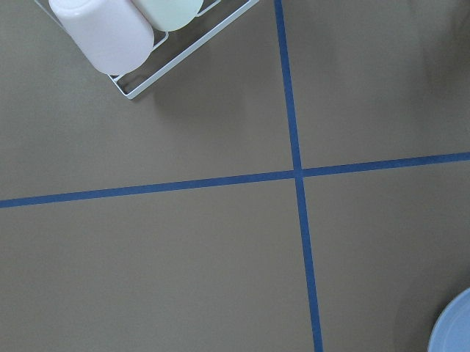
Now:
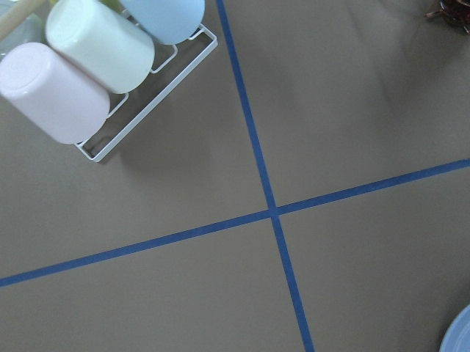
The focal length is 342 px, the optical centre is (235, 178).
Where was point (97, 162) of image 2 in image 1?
[130, 99]
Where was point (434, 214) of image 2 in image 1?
[453, 197]
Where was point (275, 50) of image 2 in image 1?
[324, 11]
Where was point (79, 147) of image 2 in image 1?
[114, 81]
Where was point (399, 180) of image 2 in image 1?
[426, 159]
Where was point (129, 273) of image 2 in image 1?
[150, 212]
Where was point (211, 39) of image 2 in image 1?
out of view
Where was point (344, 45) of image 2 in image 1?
[394, 16]
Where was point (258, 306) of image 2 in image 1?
[270, 260]
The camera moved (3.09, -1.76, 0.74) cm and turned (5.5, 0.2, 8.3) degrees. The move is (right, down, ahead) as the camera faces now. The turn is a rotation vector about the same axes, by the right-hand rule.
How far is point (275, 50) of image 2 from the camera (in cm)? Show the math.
Match in image 1: (324, 11)
Lens distortion: small
With the camera's turn undone = (324, 11) rotated by (-5.5, -0.2, -8.3) degrees = (297, 40)
Shift in x = 297 − 275 = 22 px
Pixels from centre = 297 − 235 = 62 px
Depth = (focal length × move right − pixels from centre × move ahead) ÷ shift = (342 × 3.09 − 62 × 0.74) ÷ 22 = (1056.78 − 45.88) ÷ 22 = 1010.9 ÷ 22 = 45.9 cm
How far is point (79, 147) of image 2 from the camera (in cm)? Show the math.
Match in image 1: (114, 81)
Lens distortion: small
With the camera's turn undone = (114, 81) rotated by (-5.5, -0.2, -8.3) degrees = (105, 133)
Shift in x = 105 − 79 = 26 px
Pixels from centre = 105 − 235 = -130 px
Depth = (focal length × move right − pixels from centre × move ahead) ÷ shift = (342 × 3.09 − (-130) × 0.74) ÷ 26 = (1056.78 − (-96.2)) ÷ 26 = 1152.98 ÷ 26 = 44.3 cm
